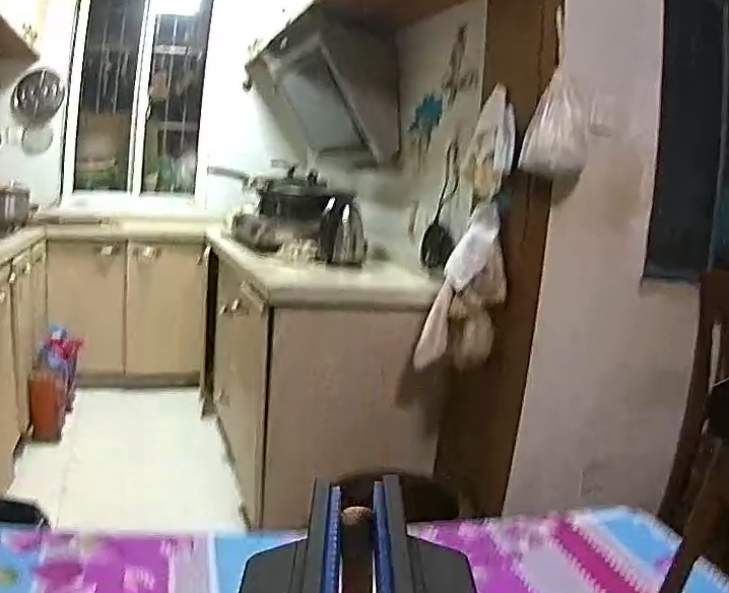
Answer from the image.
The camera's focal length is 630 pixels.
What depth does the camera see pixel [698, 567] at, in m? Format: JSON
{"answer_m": 0.540}
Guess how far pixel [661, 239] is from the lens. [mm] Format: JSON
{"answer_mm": 1716}
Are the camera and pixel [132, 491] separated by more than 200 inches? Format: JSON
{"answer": false}
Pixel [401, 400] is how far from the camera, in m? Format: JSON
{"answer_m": 1.743}
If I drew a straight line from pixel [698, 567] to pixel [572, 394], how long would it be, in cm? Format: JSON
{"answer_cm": 106.1}
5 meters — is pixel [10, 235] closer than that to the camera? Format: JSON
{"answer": true}
